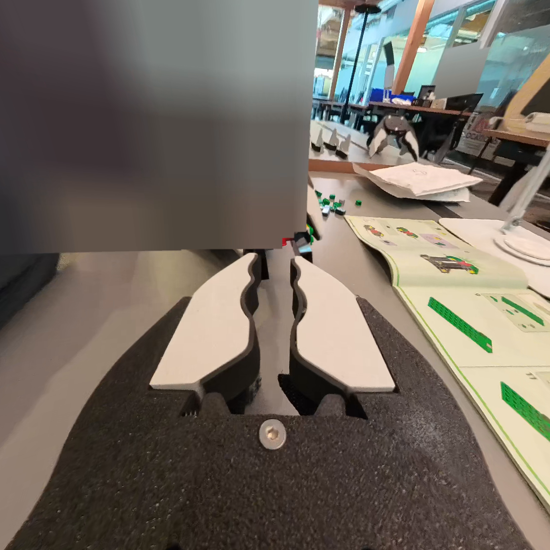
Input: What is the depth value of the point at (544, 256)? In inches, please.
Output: 13.2in
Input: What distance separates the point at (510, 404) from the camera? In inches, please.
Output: 6.7in
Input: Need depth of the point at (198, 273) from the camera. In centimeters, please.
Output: 25.9cm
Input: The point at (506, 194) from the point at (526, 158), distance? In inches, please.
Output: 17.4in
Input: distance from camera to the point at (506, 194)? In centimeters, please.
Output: 187.8cm
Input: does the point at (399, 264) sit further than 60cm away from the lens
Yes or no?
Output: no
